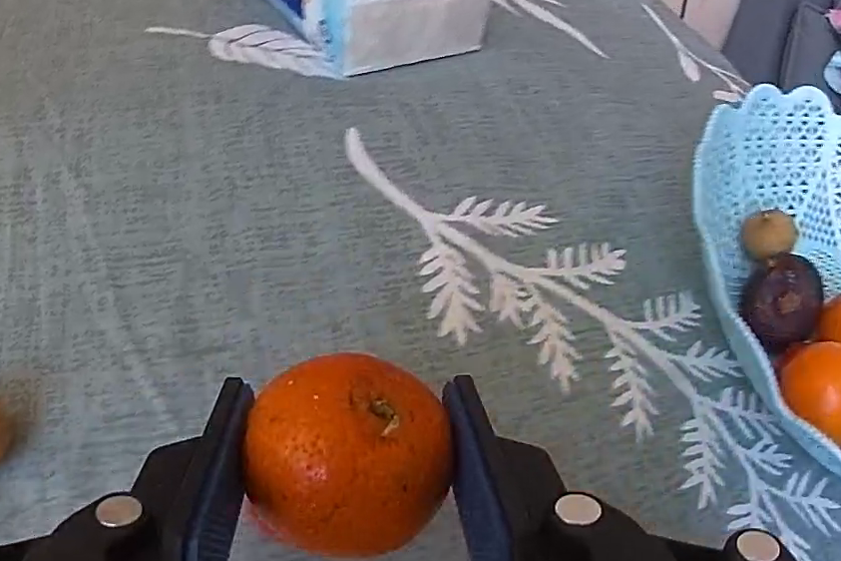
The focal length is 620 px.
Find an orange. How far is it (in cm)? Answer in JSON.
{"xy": [345, 440], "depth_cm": 9.5}
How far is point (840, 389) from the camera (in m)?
0.150
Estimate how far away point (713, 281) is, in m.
0.182
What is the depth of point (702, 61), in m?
0.380
